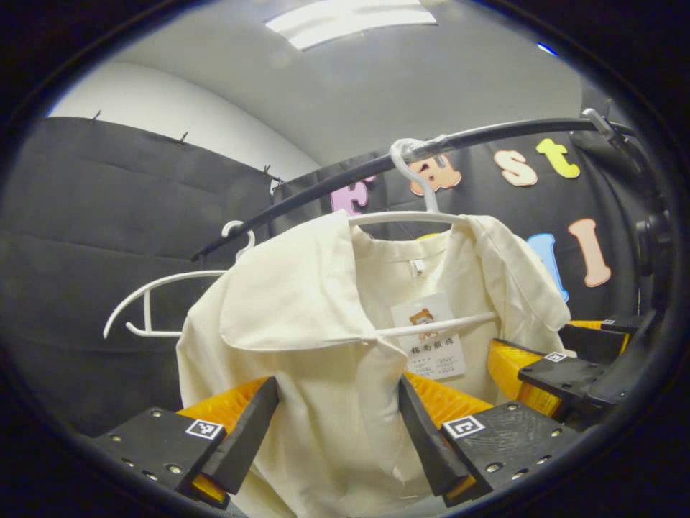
Could you estimate how far the spot at pixel 289,338 is from the camera, in cm?
Looking through the camera, the spot at pixel 289,338 is about 10 centimeters away.
Which lies at the greater depth: the spot at pixel 512,198 or the spot at pixel 199,229?
Measured from the camera, the farther of the spot at pixel 512,198 and the spot at pixel 199,229 is the spot at pixel 199,229.
I need to know: is the spot at pixel 256,114 nearer the camera than the spot at pixel 424,186 is?
no
In terms of distance to the camera, which is greater: the spot at pixel 398,409 or the spot at pixel 462,137?
Looking at the spot at pixel 398,409 and the spot at pixel 462,137, the one further back is the spot at pixel 462,137.
